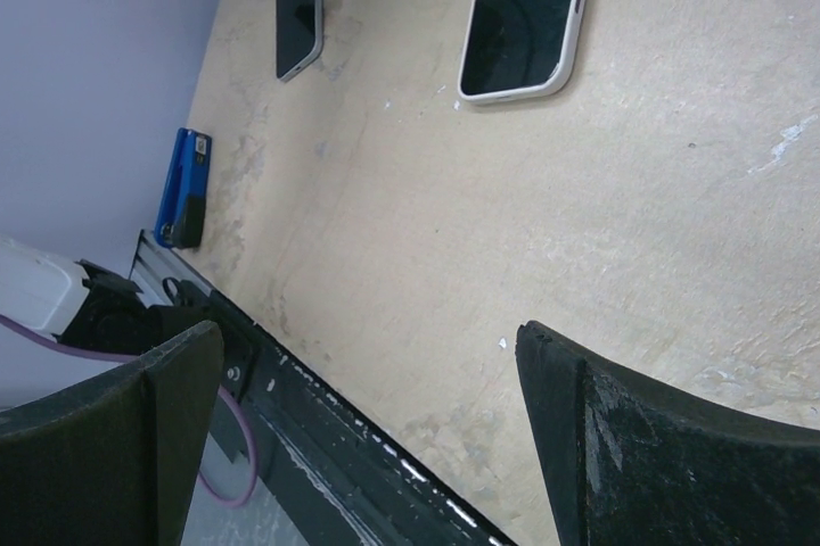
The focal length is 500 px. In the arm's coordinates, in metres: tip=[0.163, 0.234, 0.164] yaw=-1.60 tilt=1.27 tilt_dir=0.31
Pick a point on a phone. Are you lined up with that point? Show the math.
Phone: at (521, 33)
Going straight down, the gripper lands at: (591, 356)
Gap right in the picture ≈ -0.015 m
Gap up in the picture ≈ 0.191 m
Picture right, in the arm's axes = (cos(yaw), sin(yaw)) = (cos(-1.60), sin(-1.60)) = (-0.029, -1.000)
Picture up, in the arm's axes = (-sin(yaw), cos(yaw)) = (1.000, -0.029)
Move = gap right × picture right + gap up × picture up = -0.015 × (-0.029, -1.000) + 0.191 × (1.000, -0.029) = (0.191, 0.009) m
New position = tip + move = (0.163, 0.234) + (0.191, 0.009) = (0.354, 0.243) m
Distance to move = √(0.191² + 0.009²) = 0.191 m
Lined up (within 0.02 m)? 0.191 ≥ 0.02, so no
